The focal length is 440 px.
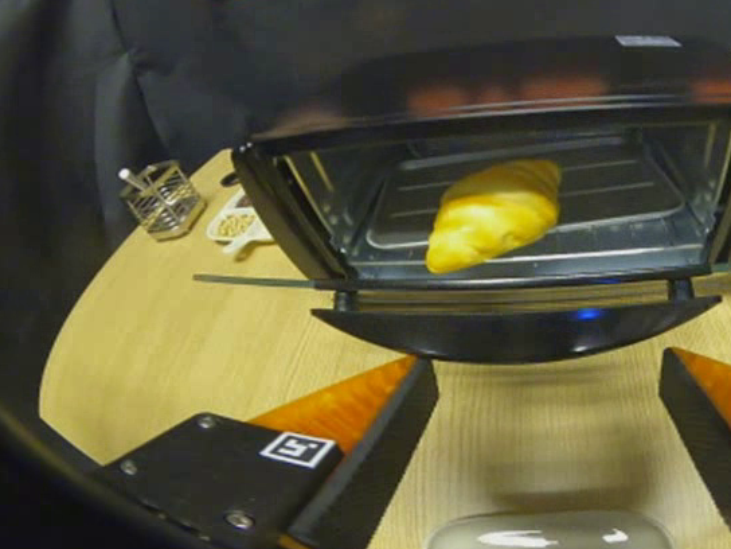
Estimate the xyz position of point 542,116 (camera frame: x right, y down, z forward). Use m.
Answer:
(0.078, -0.084, 0.179)

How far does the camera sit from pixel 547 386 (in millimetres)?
256

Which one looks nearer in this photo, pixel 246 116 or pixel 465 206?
pixel 465 206

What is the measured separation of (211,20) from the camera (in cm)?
78.7

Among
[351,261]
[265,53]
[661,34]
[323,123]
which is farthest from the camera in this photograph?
[265,53]

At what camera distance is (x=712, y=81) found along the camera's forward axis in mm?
163

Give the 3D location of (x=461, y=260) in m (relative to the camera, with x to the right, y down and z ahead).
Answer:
(0.055, -0.009, 0.248)

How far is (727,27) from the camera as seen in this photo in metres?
0.428

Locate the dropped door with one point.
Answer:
[519, 328]

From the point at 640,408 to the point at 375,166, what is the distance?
30.7cm

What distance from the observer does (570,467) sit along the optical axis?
21.1cm

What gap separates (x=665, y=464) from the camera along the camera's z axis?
0.610ft

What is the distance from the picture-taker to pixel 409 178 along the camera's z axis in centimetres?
40.3

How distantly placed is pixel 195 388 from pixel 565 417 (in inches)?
11.69

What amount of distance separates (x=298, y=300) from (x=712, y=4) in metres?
0.789

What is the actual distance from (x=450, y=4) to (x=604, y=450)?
755 mm

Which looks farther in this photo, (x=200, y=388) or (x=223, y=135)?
(x=223, y=135)

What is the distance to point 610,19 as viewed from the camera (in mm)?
520
